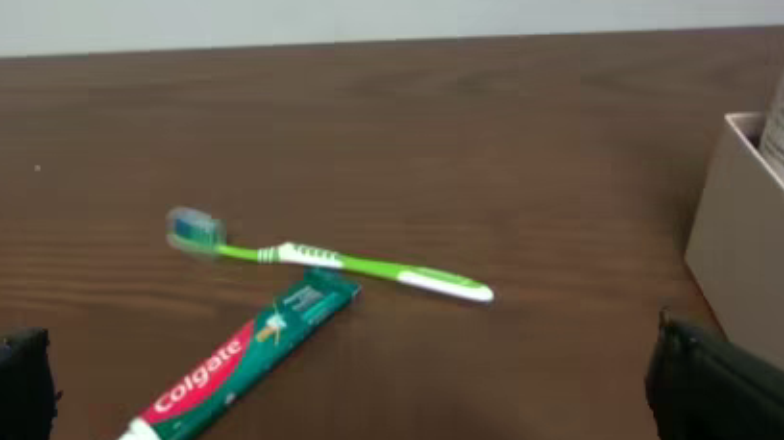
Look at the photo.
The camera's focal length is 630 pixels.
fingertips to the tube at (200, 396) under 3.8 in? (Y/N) N.
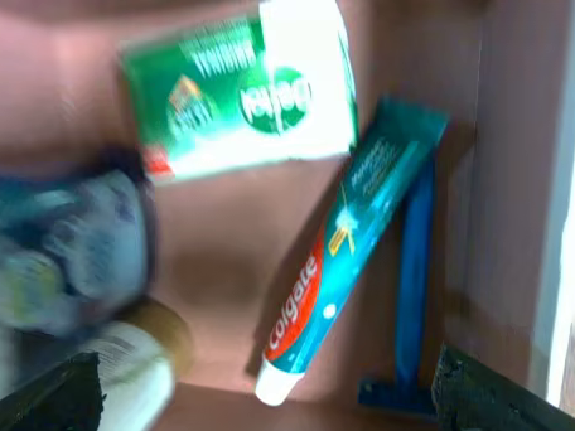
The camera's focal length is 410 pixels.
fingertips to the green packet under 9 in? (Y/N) Y.
